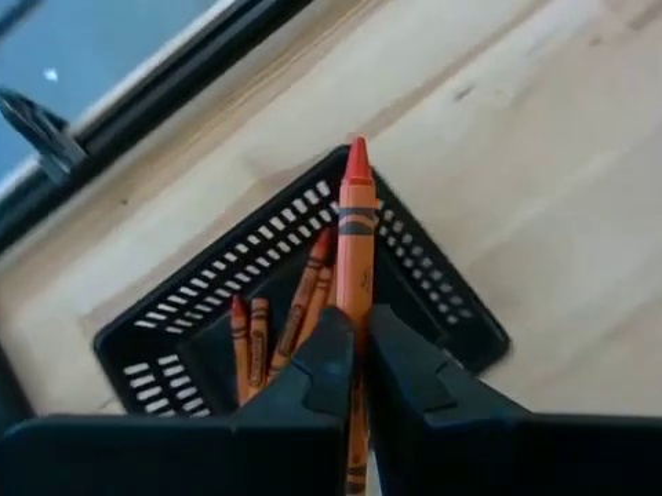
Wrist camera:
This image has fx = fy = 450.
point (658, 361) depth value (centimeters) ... 21
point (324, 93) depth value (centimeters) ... 27
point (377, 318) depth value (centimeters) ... 9
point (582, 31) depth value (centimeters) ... 25
